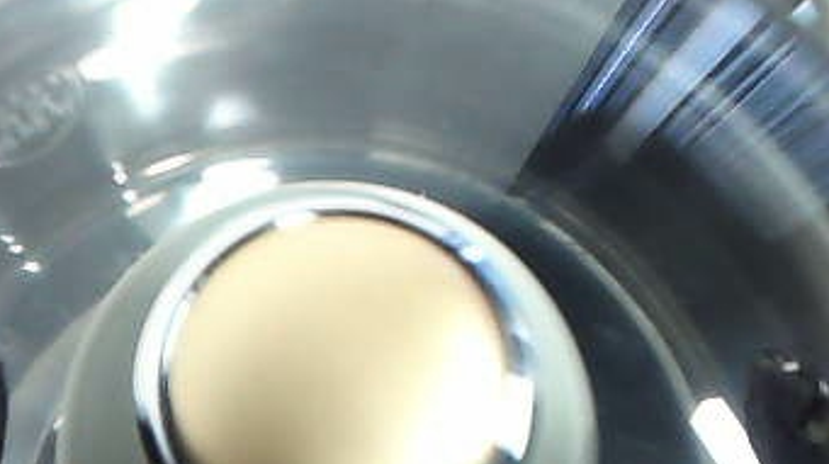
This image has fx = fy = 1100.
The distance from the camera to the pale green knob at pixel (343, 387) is 0.126 m.
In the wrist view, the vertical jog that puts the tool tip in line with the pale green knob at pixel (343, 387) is 0.004 m up.
